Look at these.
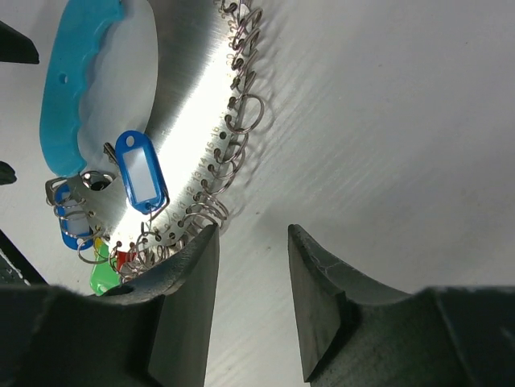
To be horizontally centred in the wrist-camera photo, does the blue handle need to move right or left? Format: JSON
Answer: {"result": "right"}
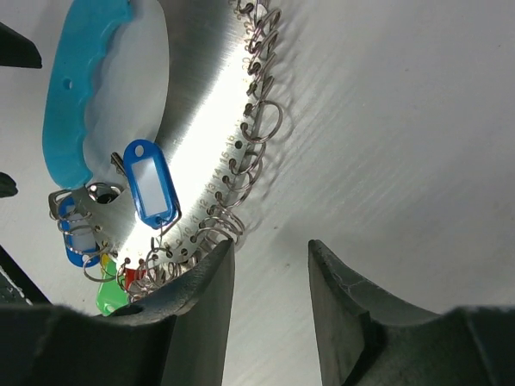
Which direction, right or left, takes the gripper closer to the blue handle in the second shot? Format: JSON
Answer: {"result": "left"}
